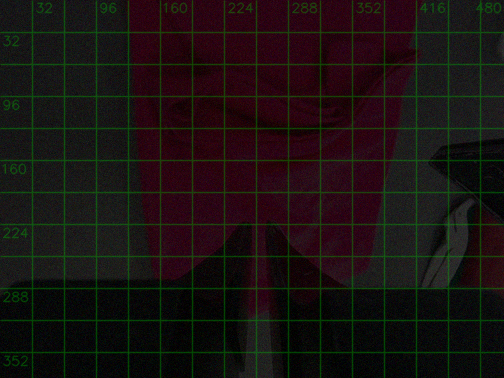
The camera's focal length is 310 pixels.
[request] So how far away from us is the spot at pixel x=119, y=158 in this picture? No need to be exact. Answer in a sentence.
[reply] The spot at pixel x=119, y=158 is at a depth of 17 centimeters.
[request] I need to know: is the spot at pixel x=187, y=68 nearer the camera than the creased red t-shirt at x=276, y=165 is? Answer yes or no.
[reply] yes
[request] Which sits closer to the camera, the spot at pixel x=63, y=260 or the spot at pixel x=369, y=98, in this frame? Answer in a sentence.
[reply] The spot at pixel x=63, y=260 and the spot at pixel x=369, y=98 differ in depth, and the closer of them is the spot at pixel x=63, y=260.
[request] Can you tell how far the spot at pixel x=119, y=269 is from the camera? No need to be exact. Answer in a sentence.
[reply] The camera sees the spot at pixel x=119, y=269 at a depth of 20 centimeters.
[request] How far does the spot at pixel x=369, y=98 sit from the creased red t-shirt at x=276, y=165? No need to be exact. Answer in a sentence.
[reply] The real-world distance between the creased red t-shirt at x=276, y=165 and the spot at pixel x=369, y=98 is approximately 8 centimeters.
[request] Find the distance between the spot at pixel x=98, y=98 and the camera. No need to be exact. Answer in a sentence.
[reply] Seen from the camera, the spot at pixel x=98, y=98 lies at a depth of 16 centimeters.
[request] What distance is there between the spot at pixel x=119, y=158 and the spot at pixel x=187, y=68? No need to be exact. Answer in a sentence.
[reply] The spot at pixel x=119, y=158 and the spot at pixel x=187, y=68 sit about 6 centimeters from each other.
